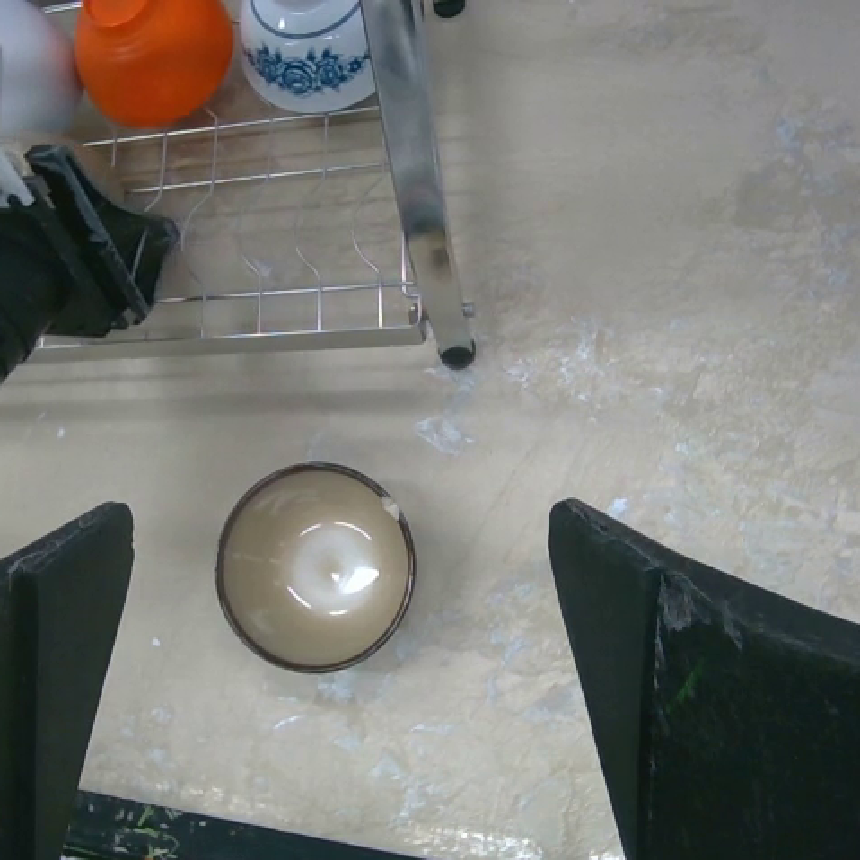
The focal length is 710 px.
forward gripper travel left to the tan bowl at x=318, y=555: 139 mm
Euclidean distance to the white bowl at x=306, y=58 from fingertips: 366 mm
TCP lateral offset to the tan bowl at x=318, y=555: 15 mm left
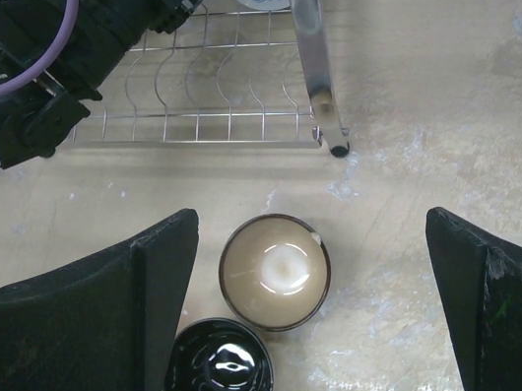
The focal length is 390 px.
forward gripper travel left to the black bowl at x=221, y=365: 17 mm
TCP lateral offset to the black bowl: 98 mm left
